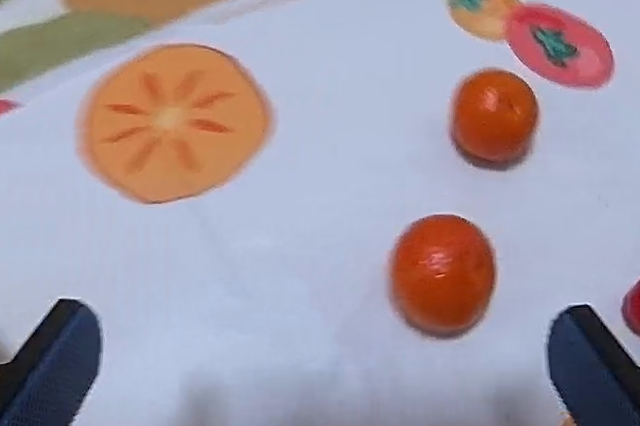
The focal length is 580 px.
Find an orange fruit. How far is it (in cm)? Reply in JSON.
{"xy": [442, 269], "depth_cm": 17.7}
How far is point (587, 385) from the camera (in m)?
0.089
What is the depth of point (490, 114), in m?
0.221
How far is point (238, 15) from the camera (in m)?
0.291
